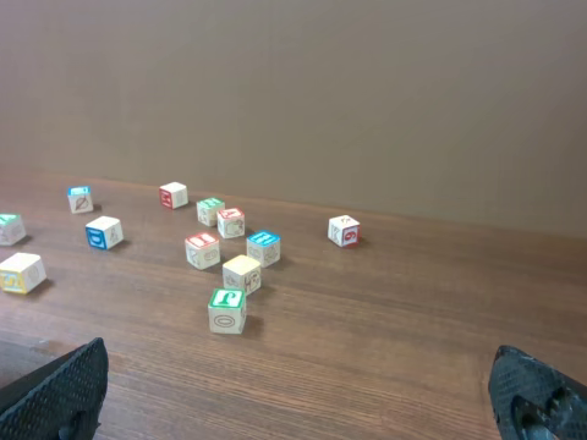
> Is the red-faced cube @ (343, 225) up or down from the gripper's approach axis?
down
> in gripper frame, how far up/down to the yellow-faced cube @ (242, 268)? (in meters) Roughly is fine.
down: 0.15 meters
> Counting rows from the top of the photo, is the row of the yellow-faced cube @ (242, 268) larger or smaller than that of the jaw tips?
smaller
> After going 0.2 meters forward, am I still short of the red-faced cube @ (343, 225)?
yes
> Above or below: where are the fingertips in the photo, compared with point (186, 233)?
below
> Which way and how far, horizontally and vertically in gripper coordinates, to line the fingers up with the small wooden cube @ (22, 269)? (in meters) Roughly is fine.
left: 0.29 meters, down: 0.14 meters
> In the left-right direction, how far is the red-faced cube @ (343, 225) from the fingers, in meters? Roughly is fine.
right: 0.05 meters
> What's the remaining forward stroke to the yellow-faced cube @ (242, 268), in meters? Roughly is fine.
0.28 meters
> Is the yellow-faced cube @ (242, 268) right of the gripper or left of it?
left
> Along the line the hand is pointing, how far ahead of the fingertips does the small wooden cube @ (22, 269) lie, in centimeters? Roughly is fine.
27 centimeters
